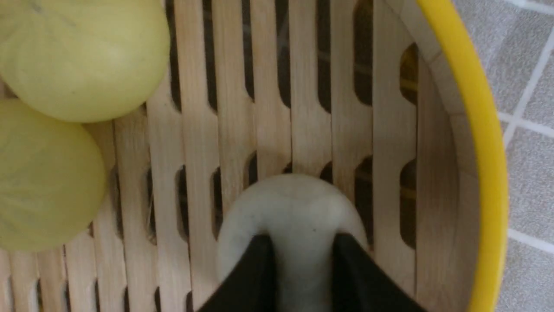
[request] is the surface at column 375, row 206 further away than 21 centimeters from cam
a. Yes b. No
[reply] b.
[request] depth from camera for the surface at column 201, row 54
a. 15.0 centimeters b. 8.4 centimeters
[reply] a.
[request] The surface at column 468, row 18 — depth?
a. 15.4 centimeters b. 22.0 centimeters
[reply] a.
